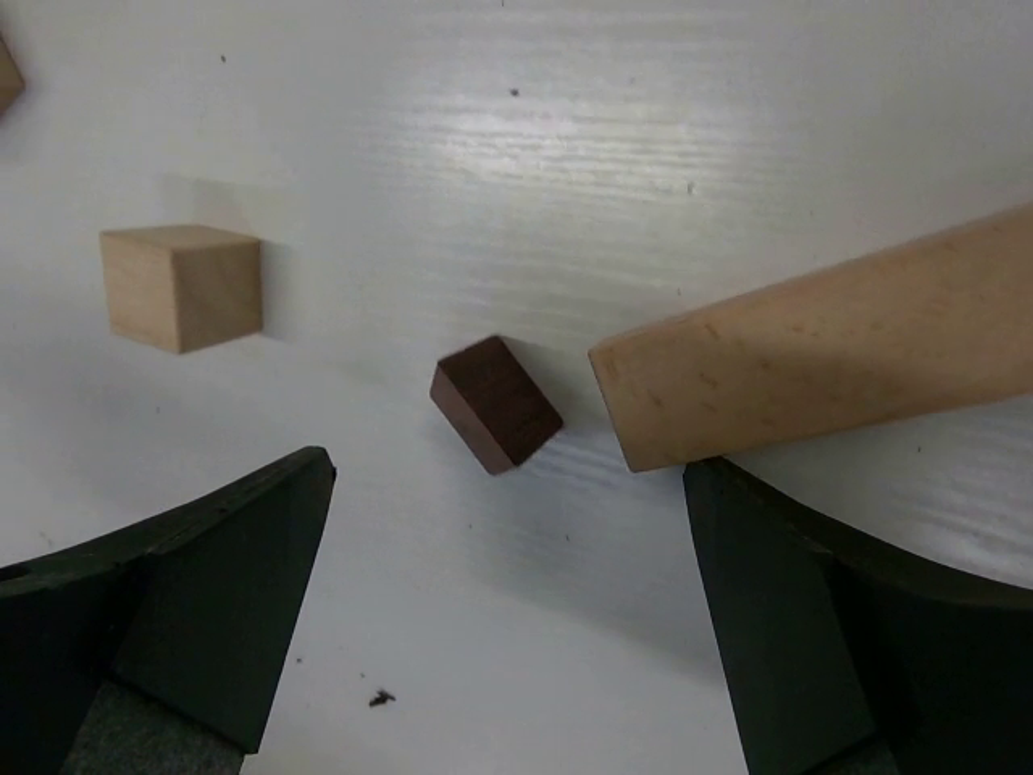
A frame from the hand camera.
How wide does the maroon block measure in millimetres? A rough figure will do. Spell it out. Twenty-nine millimetres
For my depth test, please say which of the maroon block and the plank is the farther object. The maroon block
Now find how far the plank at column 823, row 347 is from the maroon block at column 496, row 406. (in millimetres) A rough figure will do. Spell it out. Seventy millimetres
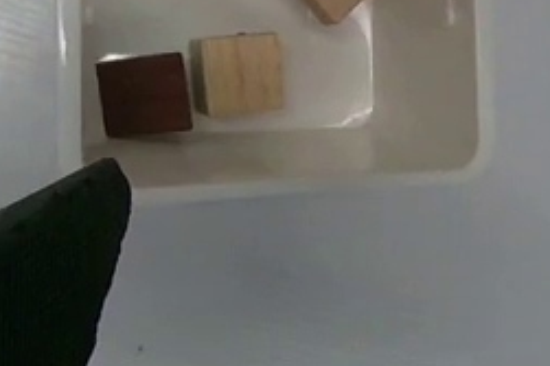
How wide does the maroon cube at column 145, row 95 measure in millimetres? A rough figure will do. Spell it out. Thirty-four millimetres
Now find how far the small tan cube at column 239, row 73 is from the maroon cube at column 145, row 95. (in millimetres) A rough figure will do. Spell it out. Thirty-seven millimetres
